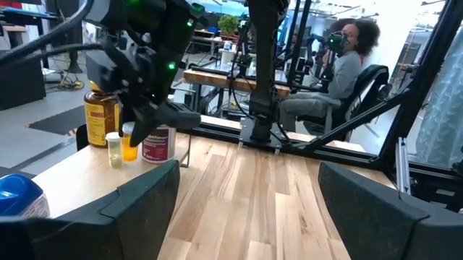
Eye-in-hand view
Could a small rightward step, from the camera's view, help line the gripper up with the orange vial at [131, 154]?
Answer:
no
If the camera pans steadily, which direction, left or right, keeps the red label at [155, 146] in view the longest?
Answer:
left
